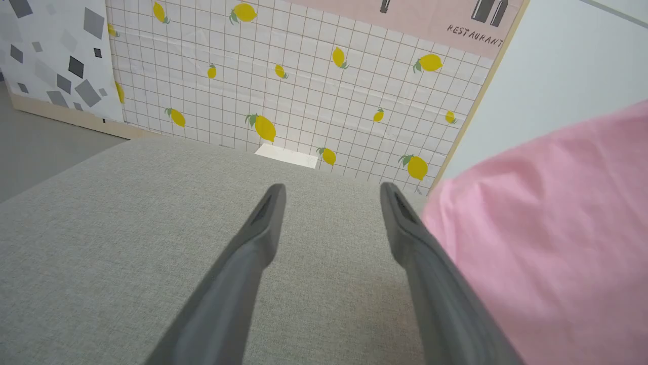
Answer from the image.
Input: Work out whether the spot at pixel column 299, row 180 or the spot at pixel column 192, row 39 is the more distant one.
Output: the spot at pixel column 192, row 39
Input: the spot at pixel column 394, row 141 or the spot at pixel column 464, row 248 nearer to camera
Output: the spot at pixel column 464, row 248
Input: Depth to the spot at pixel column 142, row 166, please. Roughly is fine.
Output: roughly 36 centimeters
